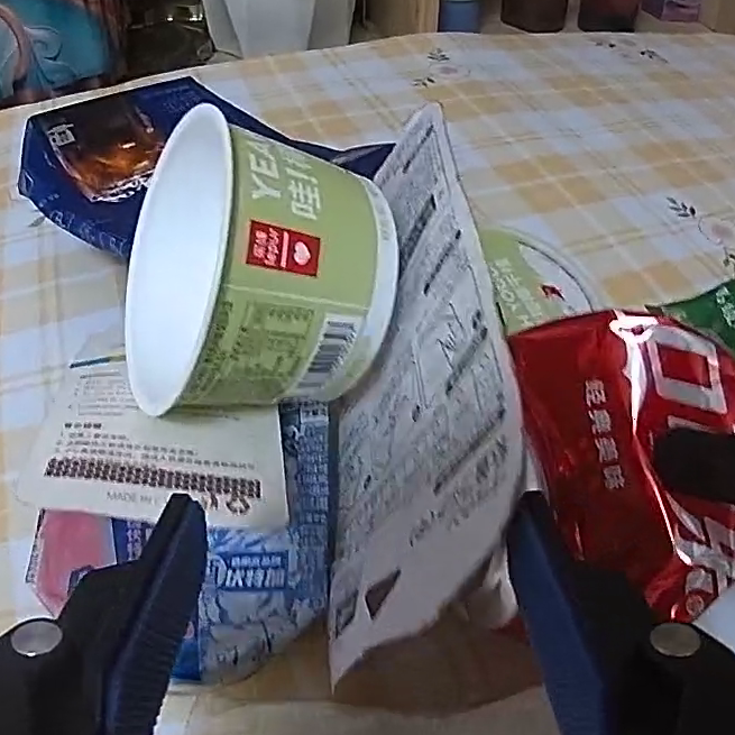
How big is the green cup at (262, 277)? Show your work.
Physical size ≈ 6.9 cm
Endpoints: (245, 405), (280, 145)
Size in the image = √((280 − 245)² + (405 − 145)²) = 262 px
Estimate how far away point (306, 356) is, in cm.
17.7
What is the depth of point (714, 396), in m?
0.174
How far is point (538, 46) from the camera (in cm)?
52.9
